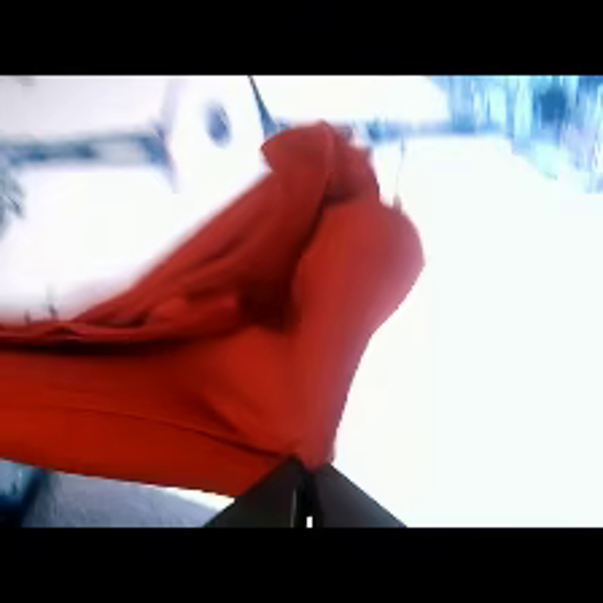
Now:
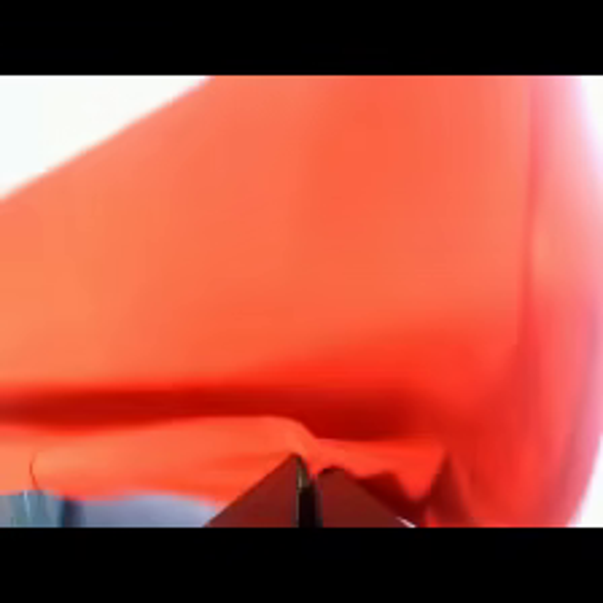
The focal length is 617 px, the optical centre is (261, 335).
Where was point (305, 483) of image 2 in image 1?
on the gripper
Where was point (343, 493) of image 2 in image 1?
on the gripper
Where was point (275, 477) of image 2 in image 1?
on the gripper
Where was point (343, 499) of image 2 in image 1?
on the gripper
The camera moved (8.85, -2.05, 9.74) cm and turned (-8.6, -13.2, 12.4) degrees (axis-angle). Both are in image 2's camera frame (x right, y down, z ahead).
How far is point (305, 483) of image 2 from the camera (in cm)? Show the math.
Same point in image 1: it moves with the camera, so can't triangulate
Depth by eye ≈ 14.6 cm
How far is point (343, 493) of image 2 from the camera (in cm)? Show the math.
Same point in image 1: it moves with the camera, so can't triangulate
Depth by eye ≈ 13.1 cm
